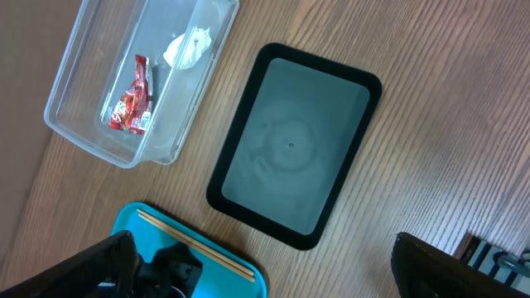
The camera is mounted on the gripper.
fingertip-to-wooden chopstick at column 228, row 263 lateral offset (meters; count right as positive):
-0.058
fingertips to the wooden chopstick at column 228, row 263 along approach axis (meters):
0.257
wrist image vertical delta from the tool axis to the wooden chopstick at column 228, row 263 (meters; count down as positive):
0.294
